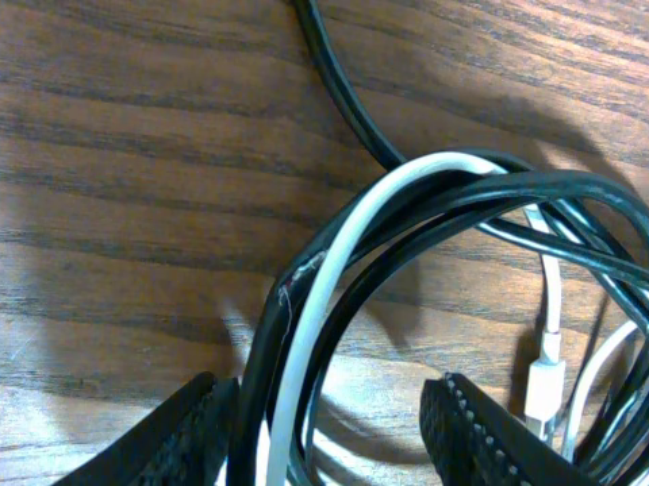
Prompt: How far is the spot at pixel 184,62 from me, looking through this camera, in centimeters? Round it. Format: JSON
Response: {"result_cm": 8}

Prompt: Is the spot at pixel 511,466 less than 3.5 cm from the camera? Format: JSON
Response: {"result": false}

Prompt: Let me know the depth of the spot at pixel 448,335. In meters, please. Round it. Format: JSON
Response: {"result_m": 0.11}

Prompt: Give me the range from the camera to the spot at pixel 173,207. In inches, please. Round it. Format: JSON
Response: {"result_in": 3}

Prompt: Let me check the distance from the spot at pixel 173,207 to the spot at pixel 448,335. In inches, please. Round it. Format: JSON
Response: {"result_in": 3}

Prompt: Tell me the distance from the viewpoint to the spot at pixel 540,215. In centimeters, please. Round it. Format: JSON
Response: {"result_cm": 10}

